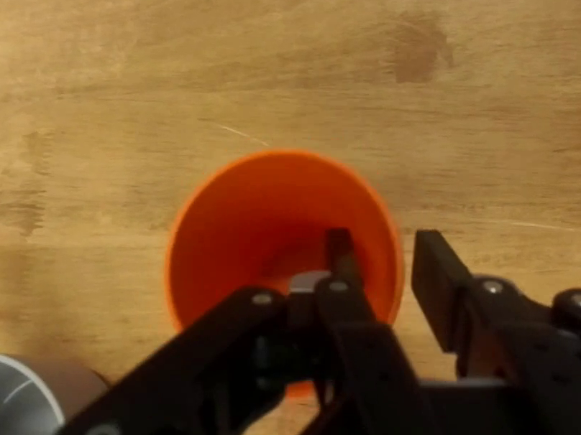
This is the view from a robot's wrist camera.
lens-to-point at 196,398 distance: 9.2 cm
the point at 177,36/the point at 441,314 closer to camera: the point at 441,314
range the point at 196,398 to the point at 437,186: 18.5 cm
the point at 189,75 distance to camera: 28.2 cm
measured depth of the point at 437,186: 24.9 cm
depth at the point at 263,71: 27.5 cm
the point at 216,54 camera range: 28.2 cm
